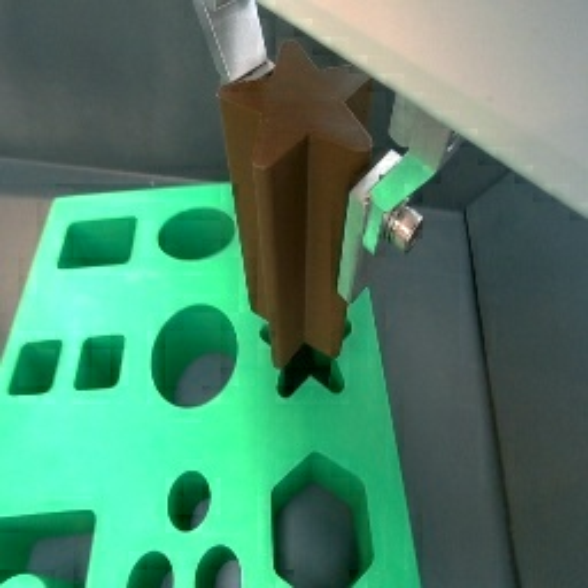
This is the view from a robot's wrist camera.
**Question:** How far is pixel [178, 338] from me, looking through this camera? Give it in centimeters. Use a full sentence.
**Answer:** From where the picture was taken, pixel [178, 338] is about 24.2cm away.

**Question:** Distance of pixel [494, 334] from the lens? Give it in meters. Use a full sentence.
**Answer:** The camera is separated from pixel [494, 334] by 0.265m.

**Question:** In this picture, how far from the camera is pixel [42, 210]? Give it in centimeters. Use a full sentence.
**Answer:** Along the camera's viewing axis, pixel [42, 210] is 34.0cm out.

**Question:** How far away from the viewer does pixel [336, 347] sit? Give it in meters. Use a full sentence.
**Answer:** Pixel [336, 347] has a depth from the camera of 0.169m.

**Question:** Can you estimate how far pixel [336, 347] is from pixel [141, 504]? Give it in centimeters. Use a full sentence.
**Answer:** The segment joining pixel [141, 504] and pixel [336, 347] has a length of 11.6cm.

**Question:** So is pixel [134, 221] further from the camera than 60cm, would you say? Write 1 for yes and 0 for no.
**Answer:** 0

